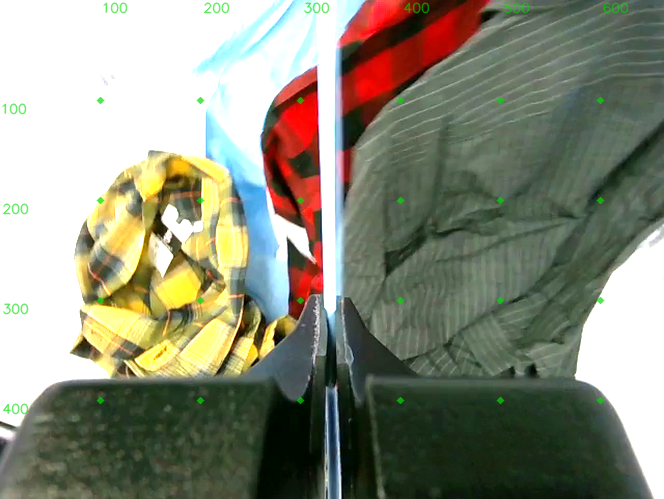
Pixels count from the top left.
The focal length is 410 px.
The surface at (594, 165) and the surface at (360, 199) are 28.7 cm apart.
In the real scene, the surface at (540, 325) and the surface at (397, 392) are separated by 55.6 cm, point to point.
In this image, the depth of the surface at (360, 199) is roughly 38.0 cm.
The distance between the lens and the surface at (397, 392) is 3.3 cm.
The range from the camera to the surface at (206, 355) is 45.0 cm.
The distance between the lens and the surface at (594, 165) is 45.8 cm.
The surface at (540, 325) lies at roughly 51.9 cm from the camera.
